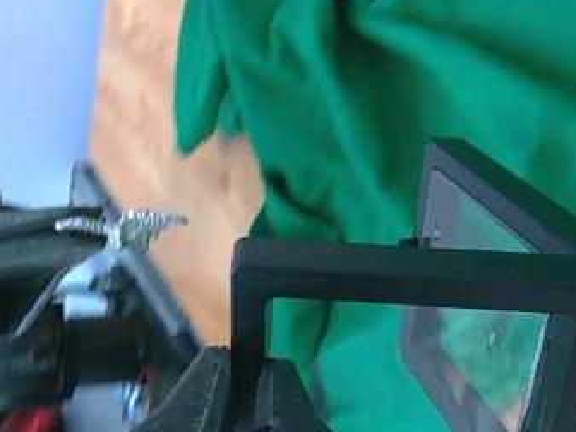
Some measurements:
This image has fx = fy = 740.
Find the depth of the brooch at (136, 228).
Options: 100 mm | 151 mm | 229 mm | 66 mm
229 mm
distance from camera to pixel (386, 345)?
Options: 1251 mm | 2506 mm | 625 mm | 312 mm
312 mm
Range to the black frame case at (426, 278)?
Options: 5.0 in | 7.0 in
5.0 in
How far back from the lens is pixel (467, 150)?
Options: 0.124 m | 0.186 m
0.186 m
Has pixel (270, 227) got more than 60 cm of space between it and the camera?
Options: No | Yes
No
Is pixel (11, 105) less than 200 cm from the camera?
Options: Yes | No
Yes
